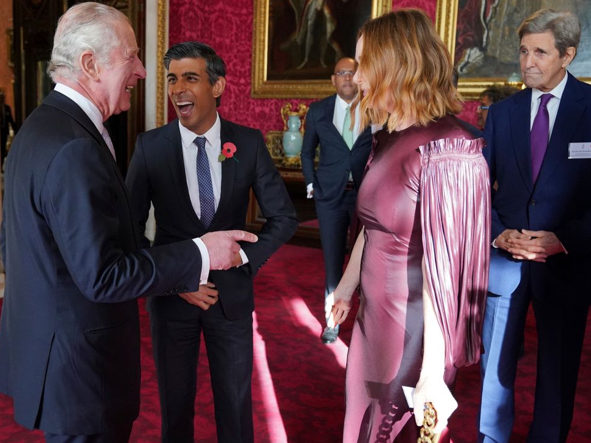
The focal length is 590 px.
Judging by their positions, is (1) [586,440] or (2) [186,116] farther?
(1) [586,440]

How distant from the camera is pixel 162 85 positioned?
8.56 m

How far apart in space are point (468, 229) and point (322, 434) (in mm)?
1832

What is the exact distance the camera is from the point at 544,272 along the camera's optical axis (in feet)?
8.20

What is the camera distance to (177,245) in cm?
172

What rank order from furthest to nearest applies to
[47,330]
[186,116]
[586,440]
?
[586,440] → [186,116] → [47,330]

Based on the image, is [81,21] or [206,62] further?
[206,62]

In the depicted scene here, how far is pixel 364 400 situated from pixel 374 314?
0.28 meters

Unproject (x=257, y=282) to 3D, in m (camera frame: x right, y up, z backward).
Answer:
(-0.39, -0.63, -6.07)

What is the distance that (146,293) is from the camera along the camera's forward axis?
1.62 m

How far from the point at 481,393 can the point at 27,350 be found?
190 centimetres

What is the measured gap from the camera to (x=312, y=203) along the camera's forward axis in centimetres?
817

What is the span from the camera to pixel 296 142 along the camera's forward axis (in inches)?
308

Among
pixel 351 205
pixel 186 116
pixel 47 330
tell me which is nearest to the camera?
pixel 47 330

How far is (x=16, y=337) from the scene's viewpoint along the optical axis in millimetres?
1660

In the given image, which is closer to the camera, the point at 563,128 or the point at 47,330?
the point at 47,330

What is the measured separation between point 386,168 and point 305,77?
656cm

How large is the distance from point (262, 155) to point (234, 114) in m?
6.48

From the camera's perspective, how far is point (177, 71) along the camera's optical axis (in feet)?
7.75

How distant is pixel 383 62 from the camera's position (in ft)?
5.75

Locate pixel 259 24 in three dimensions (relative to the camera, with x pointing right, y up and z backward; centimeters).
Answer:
(-51, 277, -831)

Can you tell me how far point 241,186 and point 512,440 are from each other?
1984 mm

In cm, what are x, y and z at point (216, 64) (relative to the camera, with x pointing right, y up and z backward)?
(-32, 64, -241)
